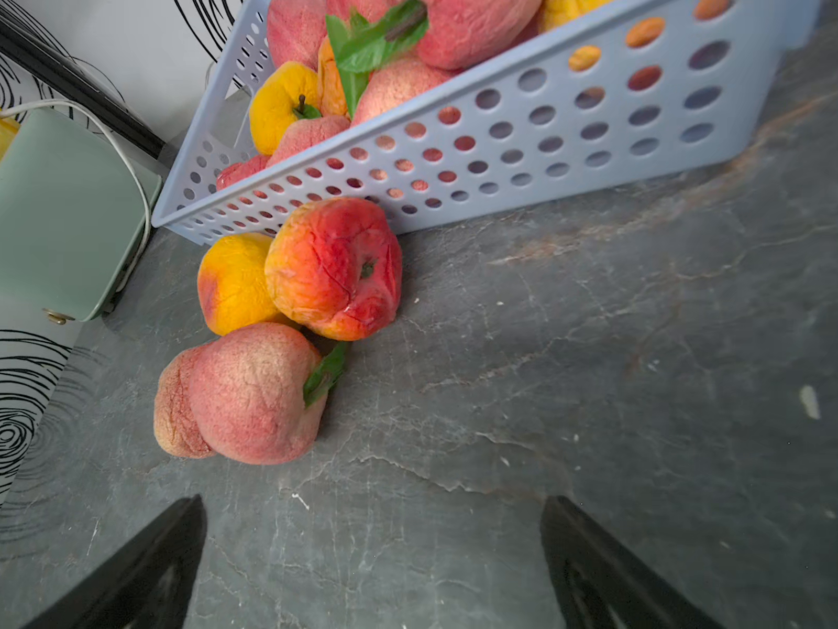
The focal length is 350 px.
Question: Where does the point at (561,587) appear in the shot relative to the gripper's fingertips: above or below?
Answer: below

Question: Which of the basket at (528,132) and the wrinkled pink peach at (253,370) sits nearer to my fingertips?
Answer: wrinkled pink peach

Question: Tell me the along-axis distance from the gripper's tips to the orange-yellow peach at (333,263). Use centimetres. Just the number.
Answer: 8.9

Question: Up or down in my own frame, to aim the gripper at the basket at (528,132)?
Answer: up

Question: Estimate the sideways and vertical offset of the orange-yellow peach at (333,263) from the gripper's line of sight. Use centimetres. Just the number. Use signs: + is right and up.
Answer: -1.9, +3.5

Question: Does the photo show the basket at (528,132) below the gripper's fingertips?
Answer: no

